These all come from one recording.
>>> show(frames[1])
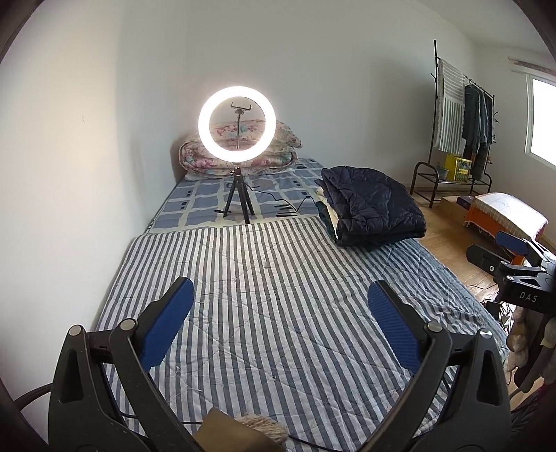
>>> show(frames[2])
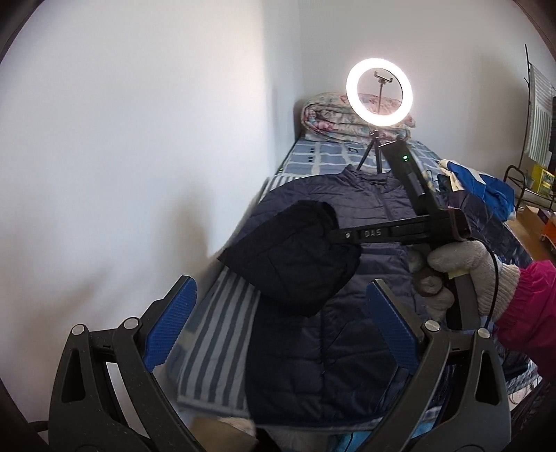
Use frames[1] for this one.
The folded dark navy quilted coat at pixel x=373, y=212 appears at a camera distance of 56 cm.
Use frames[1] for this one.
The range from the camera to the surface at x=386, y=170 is 199 cm.
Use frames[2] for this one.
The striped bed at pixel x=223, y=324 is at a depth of 33 cm.
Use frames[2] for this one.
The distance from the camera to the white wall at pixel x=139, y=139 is 21 cm.
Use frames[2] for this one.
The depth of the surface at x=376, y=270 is 38 cm.
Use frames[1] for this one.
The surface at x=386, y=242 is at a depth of 58 cm.
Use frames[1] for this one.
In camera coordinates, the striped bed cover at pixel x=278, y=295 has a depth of 47 cm.
